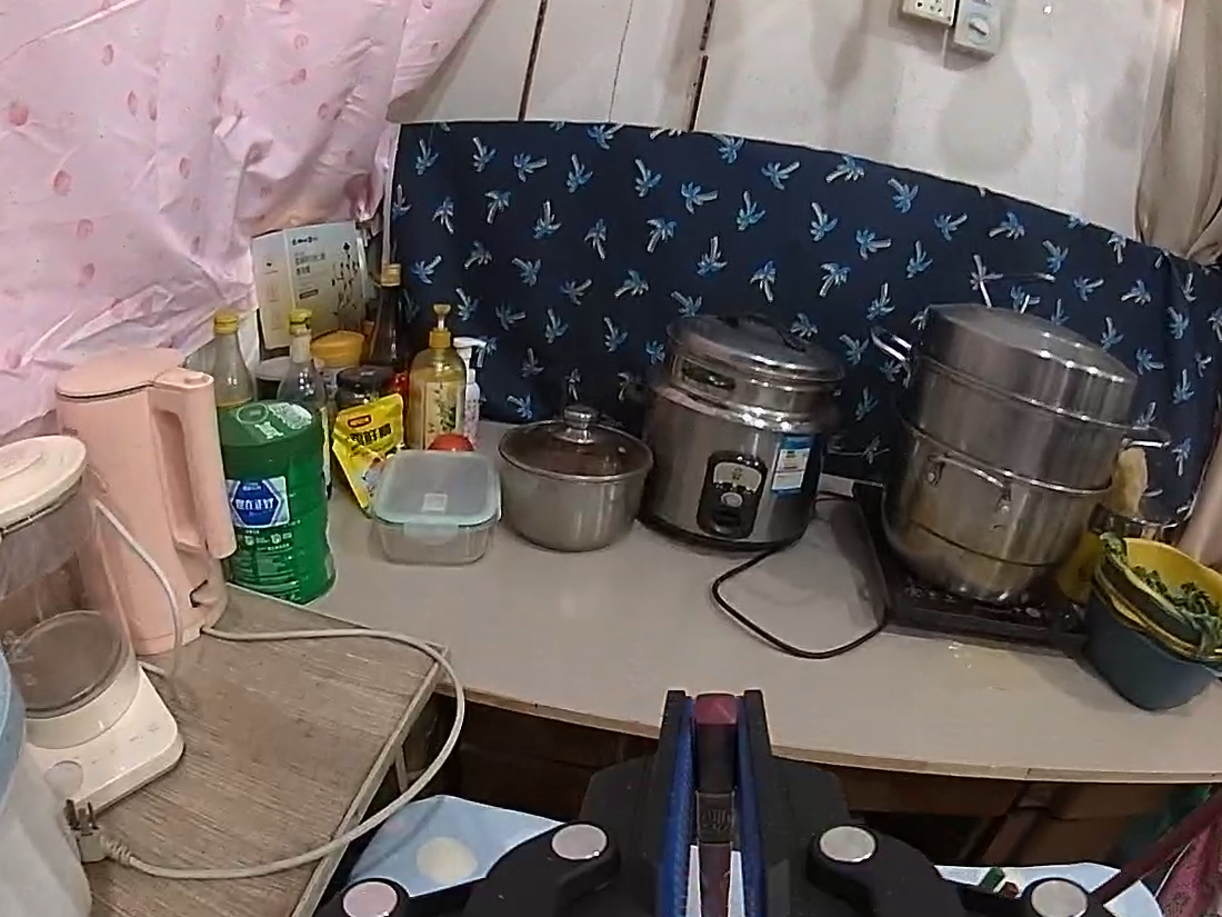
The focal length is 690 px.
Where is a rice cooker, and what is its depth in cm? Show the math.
Pixel: (740, 424)
Edge pixels: (647, 414), (825, 447)
Size in the image = sqrt((825 - 647)^2 + (447 - 414)^2) = 181 px
Actual size: about 22.4 cm
Distance = focal length * actual size / size in the image = 690 * 22.4 / 181 = 85.4 cm
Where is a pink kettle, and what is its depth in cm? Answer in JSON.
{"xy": [141, 409], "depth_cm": 38.2}
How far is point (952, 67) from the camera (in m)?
0.90
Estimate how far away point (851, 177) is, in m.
0.89
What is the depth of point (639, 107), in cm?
95.2
